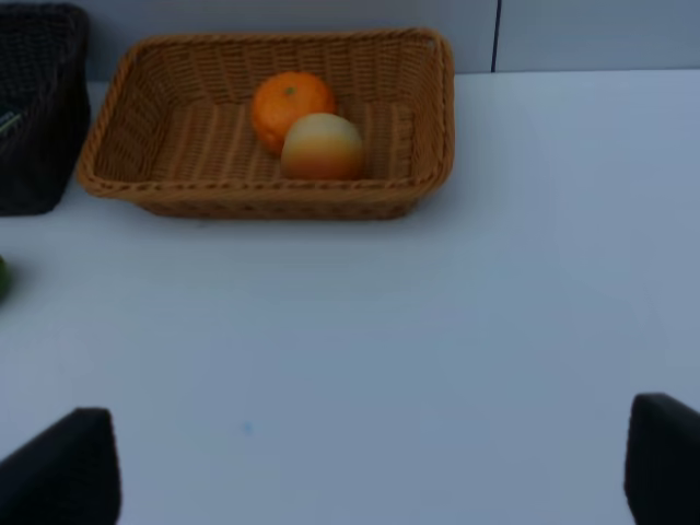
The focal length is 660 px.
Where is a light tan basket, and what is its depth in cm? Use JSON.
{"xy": [273, 198], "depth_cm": 49.8}
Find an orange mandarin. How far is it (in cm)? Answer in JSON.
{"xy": [292, 105], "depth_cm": 54.9}
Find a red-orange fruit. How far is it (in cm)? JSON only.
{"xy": [322, 147], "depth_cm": 50.3}
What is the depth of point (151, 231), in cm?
57.6
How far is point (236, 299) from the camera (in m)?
0.525
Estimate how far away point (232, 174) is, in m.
0.586
